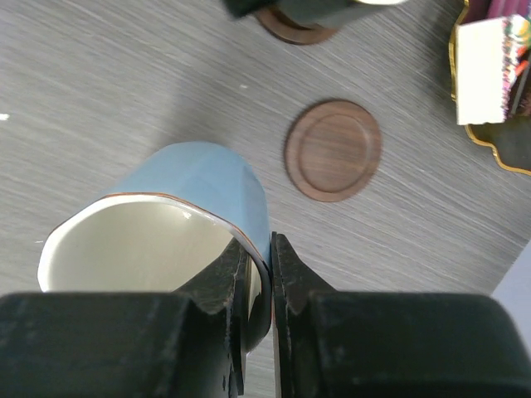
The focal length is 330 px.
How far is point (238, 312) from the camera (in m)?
0.082
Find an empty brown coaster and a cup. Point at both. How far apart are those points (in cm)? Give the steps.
Empty brown coaster: at (333, 149), depth ≈ 28.0 cm
Cup: at (203, 178), depth ≈ 12.5 cm
Offset in the image plane ≈ 8.9 cm
Depth offset = 28.0 − 12.5 = 15.5 cm
Total distance = √(offset in the image plane² + depth offset²) = √(8.9² + 15.5²) = 17.9 cm
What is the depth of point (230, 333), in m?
0.065
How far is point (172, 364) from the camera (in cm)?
3.4
